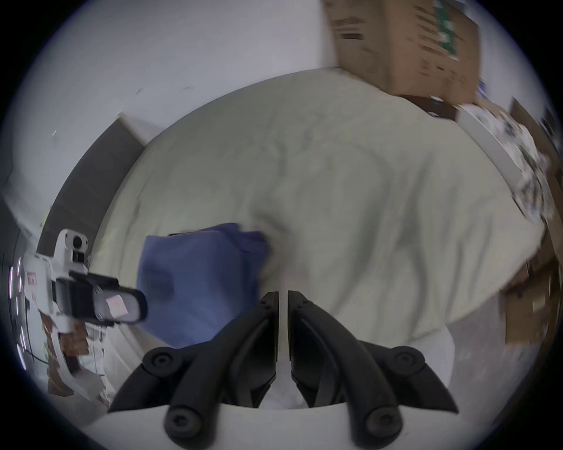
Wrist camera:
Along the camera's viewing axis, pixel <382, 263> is 18 cm out.
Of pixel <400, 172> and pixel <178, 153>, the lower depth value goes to pixel <400, 172>.
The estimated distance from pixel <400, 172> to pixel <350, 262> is 18 cm.
